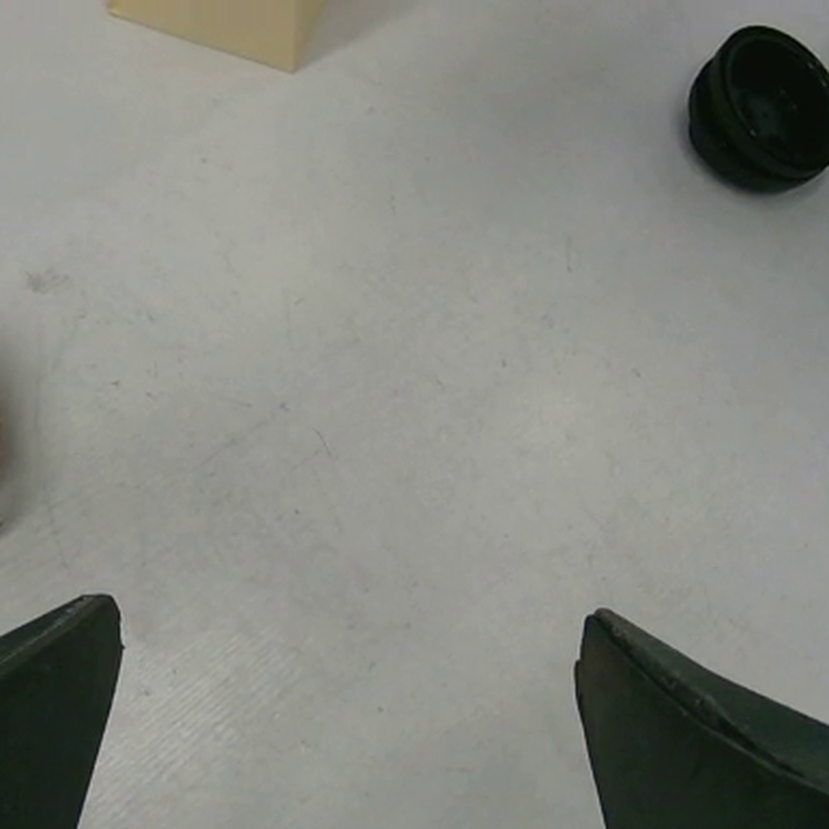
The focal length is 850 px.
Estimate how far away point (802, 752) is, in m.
0.084
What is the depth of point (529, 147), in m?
0.476
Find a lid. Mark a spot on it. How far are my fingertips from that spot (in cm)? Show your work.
Where the fingertips would meet: at (344, 622), depth ≈ 14.9 cm
Lid: at (767, 108), depth ≈ 47.8 cm
Forward = object depth - fingertip depth = 47.8 - 14.9 = 32.9 cm
Right of the fingertips ≈ 23.1 cm
Down from the fingertips ≈ -25.6 cm
Total distance = sqrt(forward^2 + right^2 + down^2) = sqrt(32.9^2 + 23.1^2 + (-25.6)^2) = 47.7 cm
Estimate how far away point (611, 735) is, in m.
0.128
